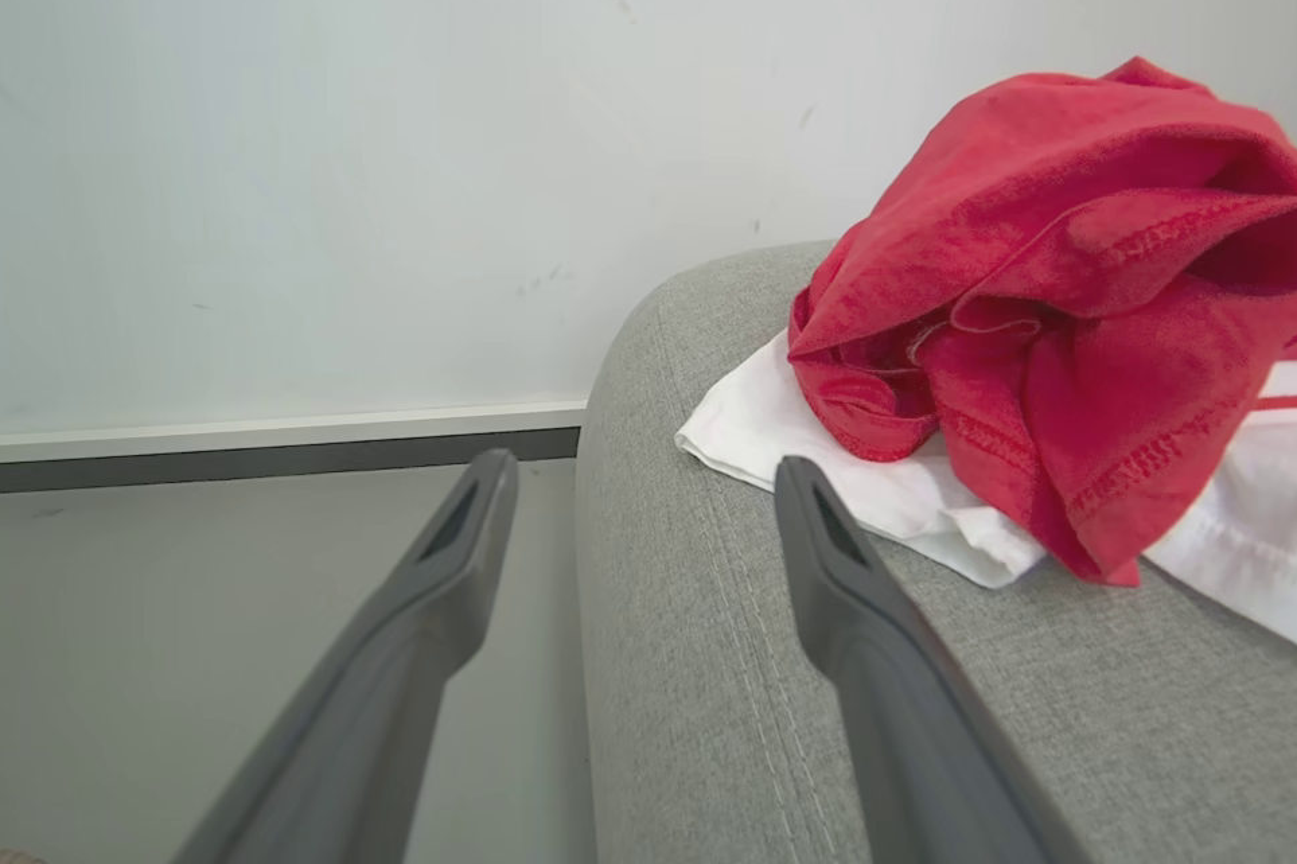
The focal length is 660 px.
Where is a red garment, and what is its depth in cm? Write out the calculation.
Pixel: (1106, 253)
Edges: (1021, 524), (1288, 141)
Span in pixels = √((1288 − 1021)² + (524 − 141)²) = 467 px
Actual span ≈ 9.4 cm
Distance = focal length × actual span ÷ span in pixels = 660 × 9.4 ÷ 467 = 13.3 cm
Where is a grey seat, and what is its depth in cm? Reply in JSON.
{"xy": [1220, 747], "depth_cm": 12.8}
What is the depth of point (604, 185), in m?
0.54
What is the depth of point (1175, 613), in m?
0.15
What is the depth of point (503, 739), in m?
0.48
